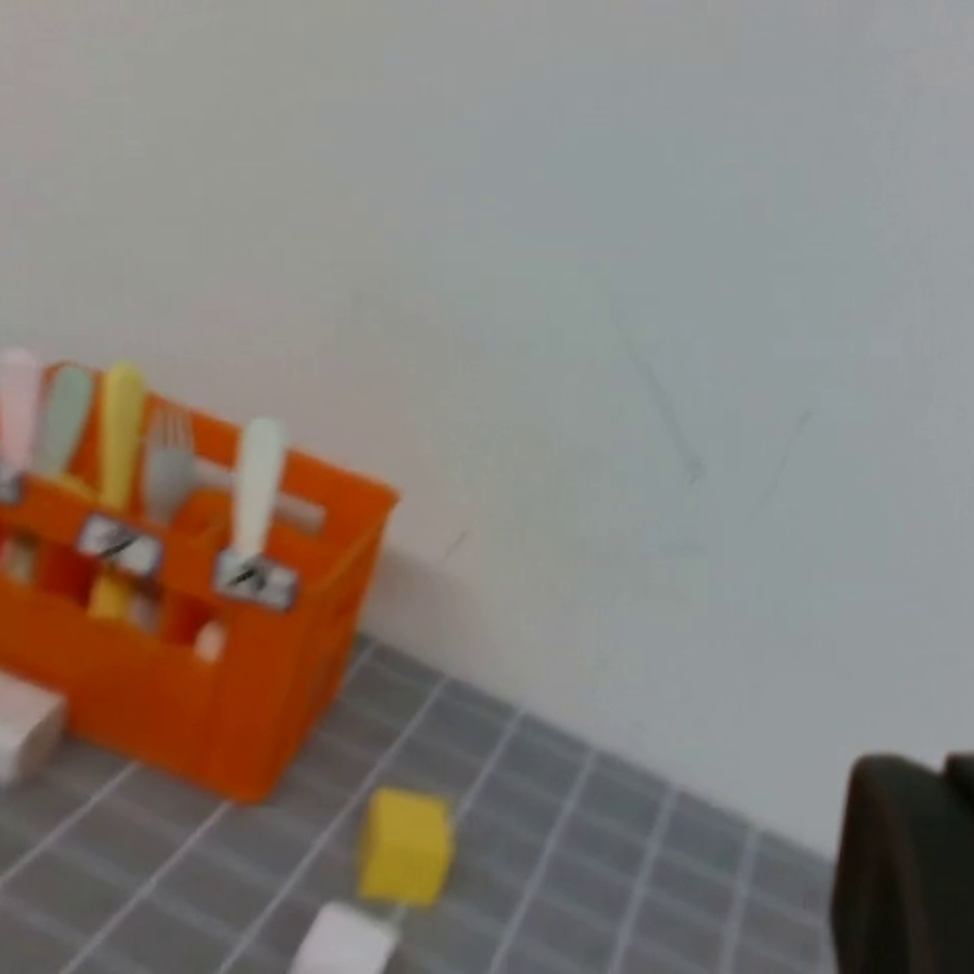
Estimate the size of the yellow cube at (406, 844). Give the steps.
Actual span ≈ 4.6 cm
Edge pixels: (398, 901), (414, 794)
Span in pixels = √((414 − 398)² + (901 − 794)²) = 108 px
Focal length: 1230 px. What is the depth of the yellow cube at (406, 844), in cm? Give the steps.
Depth = focal length × actual span ÷ span in pixels = 1230 × 4.6 ÷ 108 = 52.4 cm
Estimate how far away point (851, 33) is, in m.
0.554
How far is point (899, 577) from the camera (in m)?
0.622
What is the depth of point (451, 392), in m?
0.677
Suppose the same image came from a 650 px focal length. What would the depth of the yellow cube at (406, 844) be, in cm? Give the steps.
Depth = focal length × actual span ÷ span in pixels = 650 × 4.6 ÷ 108 = 27.7 cm
